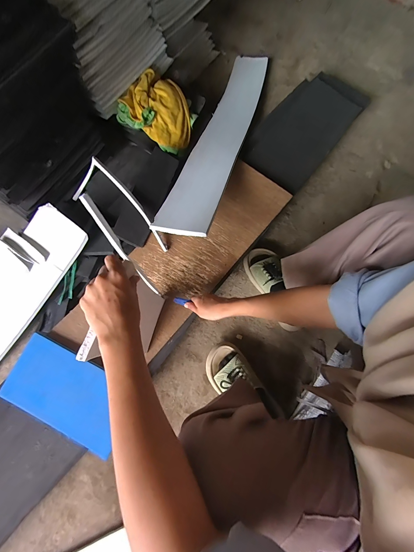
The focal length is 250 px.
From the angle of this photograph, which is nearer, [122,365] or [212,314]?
[122,365]

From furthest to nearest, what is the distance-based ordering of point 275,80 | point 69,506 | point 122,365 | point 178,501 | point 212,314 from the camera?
point 275,80, point 69,506, point 212,314, point 122,365, point 178,501

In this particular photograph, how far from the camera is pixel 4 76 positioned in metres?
0.449

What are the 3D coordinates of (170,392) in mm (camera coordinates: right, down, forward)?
(-90, 292, 630)

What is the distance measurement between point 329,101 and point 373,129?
0.633 ft

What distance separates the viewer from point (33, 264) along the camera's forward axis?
62.9cm

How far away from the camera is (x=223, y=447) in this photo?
9.65 inches

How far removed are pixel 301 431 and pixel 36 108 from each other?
763 millimetres

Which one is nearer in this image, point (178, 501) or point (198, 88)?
point (178, 501)

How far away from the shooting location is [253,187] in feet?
2.280

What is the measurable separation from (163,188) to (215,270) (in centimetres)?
28.6

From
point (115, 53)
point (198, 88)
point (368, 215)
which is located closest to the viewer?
point (368, 215)

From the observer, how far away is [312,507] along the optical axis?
0.825 ft

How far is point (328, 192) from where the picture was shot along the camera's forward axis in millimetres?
802

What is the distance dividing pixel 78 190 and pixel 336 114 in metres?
0.897

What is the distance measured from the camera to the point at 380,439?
0.570 feet

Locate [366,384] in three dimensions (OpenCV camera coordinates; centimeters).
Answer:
(16.1, 10.9, 24.4)

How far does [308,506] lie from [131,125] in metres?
0.856

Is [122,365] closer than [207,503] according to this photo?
No

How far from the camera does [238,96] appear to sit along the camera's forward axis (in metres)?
0.843

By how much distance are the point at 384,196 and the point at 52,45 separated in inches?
37.62

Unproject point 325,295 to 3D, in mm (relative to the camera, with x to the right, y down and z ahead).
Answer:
(179, 30, 366)

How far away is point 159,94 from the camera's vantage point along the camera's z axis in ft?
2.327
